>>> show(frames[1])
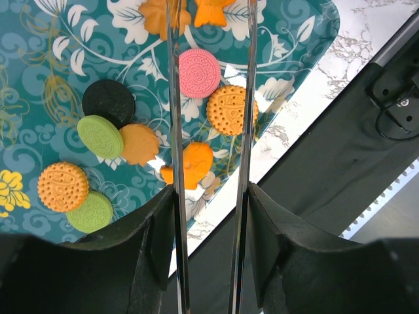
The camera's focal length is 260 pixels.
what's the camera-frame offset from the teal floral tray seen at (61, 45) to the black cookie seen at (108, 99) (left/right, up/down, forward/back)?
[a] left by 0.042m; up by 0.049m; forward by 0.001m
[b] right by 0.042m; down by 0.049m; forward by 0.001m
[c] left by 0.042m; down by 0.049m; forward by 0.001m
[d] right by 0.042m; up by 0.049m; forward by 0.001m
[b]
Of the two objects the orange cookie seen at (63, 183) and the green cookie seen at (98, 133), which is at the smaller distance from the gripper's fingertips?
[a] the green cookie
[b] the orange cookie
[a]
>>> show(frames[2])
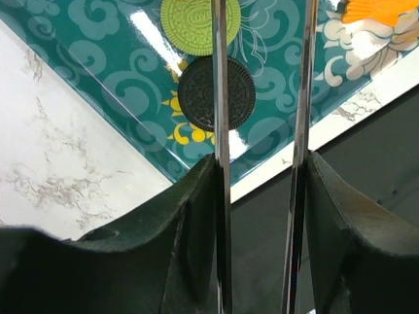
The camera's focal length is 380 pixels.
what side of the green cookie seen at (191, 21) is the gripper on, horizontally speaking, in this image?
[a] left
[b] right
[b]
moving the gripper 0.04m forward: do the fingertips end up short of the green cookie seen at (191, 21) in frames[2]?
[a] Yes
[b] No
[a]
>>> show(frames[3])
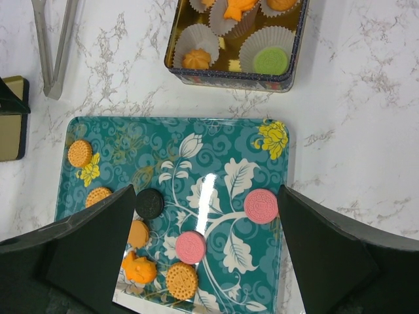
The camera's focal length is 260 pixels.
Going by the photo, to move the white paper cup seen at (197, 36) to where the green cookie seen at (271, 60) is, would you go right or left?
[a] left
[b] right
[b]
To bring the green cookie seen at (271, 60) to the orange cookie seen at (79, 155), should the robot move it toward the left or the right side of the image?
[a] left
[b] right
[a]
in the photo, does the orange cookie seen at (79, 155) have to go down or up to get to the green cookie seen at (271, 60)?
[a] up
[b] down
[a]
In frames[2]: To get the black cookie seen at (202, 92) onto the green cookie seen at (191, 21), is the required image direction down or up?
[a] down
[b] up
[b]
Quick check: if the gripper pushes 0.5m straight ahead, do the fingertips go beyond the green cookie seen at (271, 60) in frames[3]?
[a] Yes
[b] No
[a]
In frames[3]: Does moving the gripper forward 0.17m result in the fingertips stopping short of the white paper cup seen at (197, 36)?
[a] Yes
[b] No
[a]
